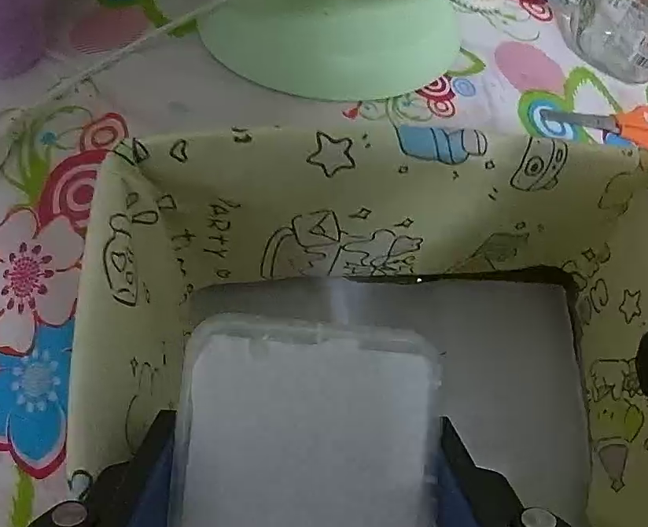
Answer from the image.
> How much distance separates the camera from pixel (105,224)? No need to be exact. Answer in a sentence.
The range from the camera to pixel (105,224) is 114 mm.
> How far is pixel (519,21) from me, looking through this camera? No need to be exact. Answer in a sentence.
The depth at pixel (519,21) is 324 mm.
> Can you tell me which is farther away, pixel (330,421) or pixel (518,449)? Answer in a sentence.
Comparing pixel (330,421) with pixel (518,449), the object at greater depth is pixel (518,449).
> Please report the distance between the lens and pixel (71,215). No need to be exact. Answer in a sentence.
Pixel (71,215) has a depth from the camera of 221 mm.
